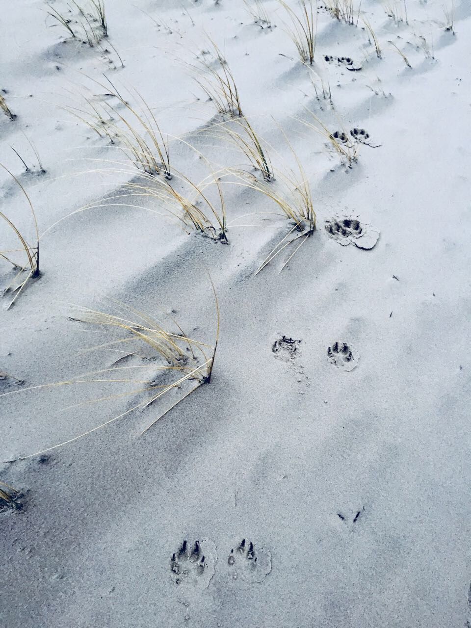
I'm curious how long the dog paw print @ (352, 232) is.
0.132 m
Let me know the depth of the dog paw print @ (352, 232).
1.089 m
